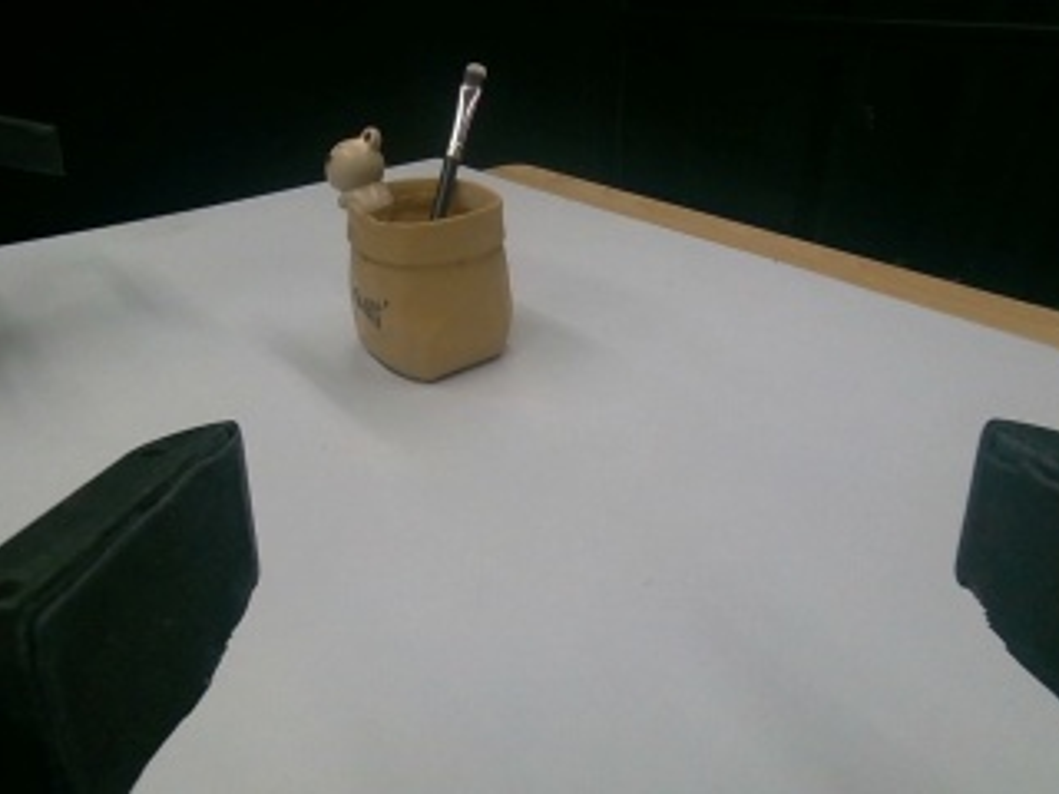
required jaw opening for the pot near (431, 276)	2.9 in
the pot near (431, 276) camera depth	12.4 in
